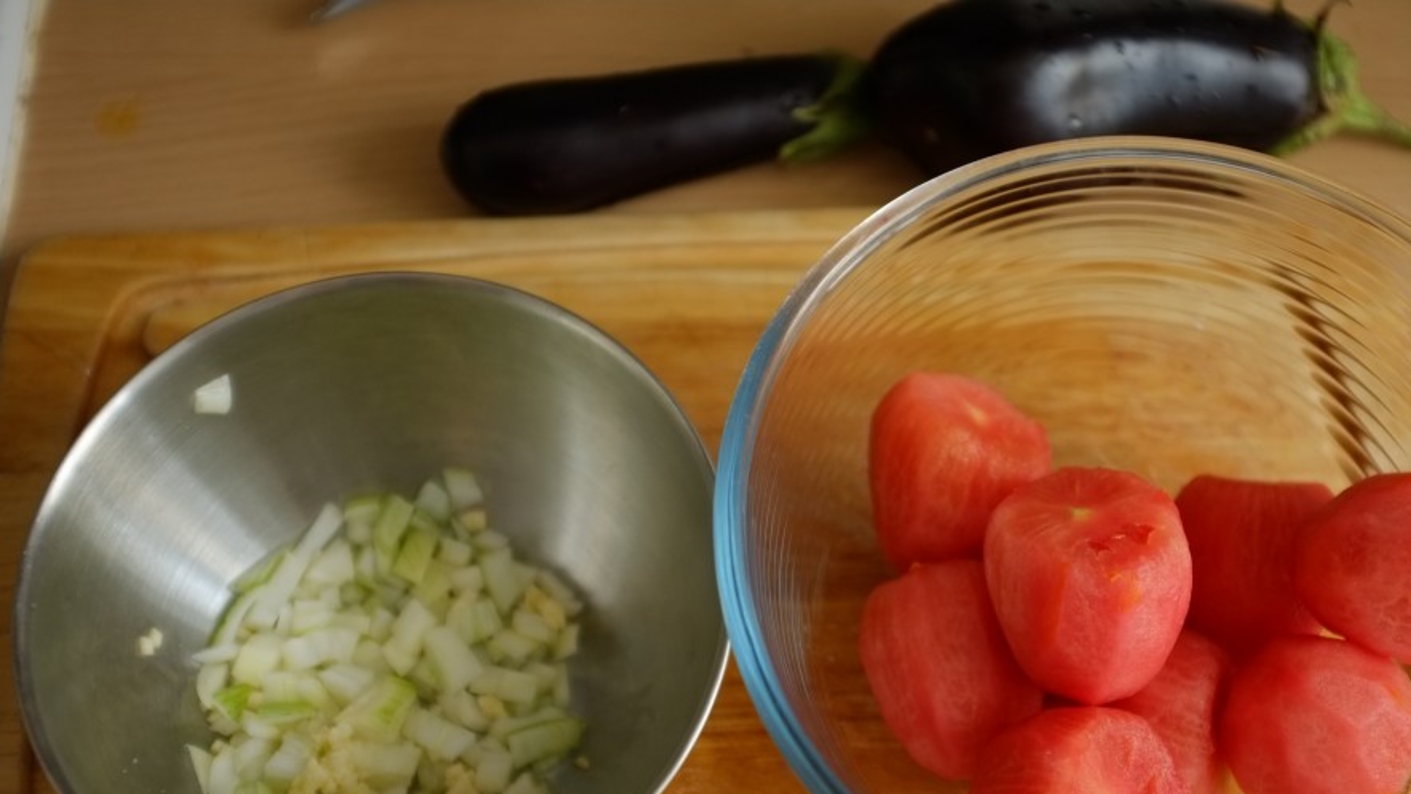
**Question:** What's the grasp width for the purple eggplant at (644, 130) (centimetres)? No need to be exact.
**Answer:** The purple eggplant at (644, 130): about 4 cm.

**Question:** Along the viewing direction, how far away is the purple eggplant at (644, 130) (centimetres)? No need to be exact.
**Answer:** Around 60 cm.

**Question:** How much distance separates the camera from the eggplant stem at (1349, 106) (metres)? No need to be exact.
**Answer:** It's about 0.63 m away.

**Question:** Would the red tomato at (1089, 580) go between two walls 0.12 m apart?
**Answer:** yes

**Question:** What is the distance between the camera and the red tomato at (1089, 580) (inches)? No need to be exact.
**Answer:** Somewhere near 17 in.

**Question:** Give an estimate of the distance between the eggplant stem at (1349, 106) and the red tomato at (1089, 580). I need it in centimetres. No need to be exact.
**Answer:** ~28 cm

